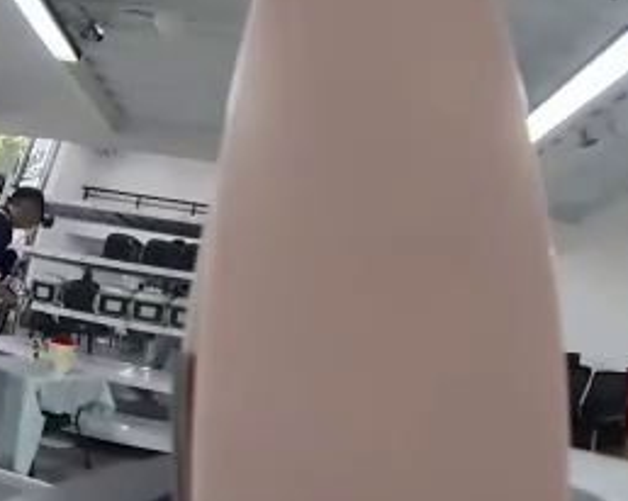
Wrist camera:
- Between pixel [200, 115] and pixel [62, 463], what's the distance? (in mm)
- That's roughly 2961 mm.
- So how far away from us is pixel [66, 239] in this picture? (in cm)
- Its depth is about 749.0 cm.
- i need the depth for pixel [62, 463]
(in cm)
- Looks like 207.0 cm.
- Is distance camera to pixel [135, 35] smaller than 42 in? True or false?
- false
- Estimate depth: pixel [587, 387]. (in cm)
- I'd say 266.6 cm.
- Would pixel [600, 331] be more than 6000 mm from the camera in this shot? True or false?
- false
